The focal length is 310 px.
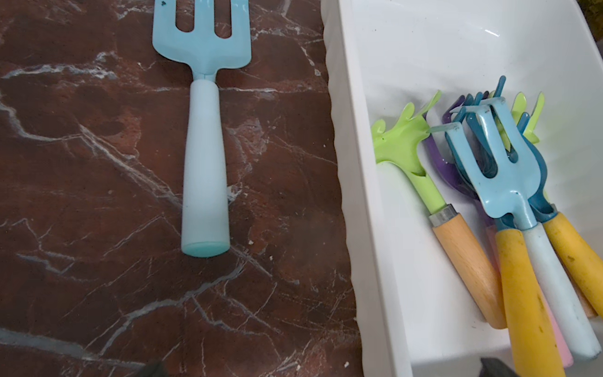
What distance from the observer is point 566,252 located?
222mm

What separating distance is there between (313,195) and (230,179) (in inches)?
2.24

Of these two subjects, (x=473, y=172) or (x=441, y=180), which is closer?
(x=473, y=172)

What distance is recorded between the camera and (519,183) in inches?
8.83

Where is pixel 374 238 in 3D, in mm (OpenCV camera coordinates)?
(34, 21, 140)

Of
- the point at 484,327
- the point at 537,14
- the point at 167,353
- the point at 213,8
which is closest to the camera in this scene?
the point at 167,353

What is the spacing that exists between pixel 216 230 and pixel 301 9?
0.20 metres

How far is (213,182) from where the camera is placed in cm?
18.2

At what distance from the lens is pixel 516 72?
31.4cm

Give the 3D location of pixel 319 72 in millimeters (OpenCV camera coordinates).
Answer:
(15, -89, 258)

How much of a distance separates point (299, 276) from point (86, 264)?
115mm

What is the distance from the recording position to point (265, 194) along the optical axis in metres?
0.21

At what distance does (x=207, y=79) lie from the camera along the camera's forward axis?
0.678 ft

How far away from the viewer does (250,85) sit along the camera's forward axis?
23.5 centimetres

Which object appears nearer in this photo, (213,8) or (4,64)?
(4,64)

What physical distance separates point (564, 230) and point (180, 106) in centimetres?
29.2

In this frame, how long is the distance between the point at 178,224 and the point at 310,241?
82mm

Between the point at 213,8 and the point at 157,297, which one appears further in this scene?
the point at 213,8

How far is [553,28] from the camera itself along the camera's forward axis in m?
0.29

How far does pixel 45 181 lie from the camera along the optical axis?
178mm

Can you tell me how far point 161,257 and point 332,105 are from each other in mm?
148

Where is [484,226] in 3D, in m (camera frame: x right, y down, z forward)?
(0.151, 0.029, 0.246)

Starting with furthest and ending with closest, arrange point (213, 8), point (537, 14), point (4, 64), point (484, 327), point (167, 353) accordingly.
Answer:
point (537, 14) > point (213, 8) > point (484, 327) > point (4, 64) > point (167, 353)
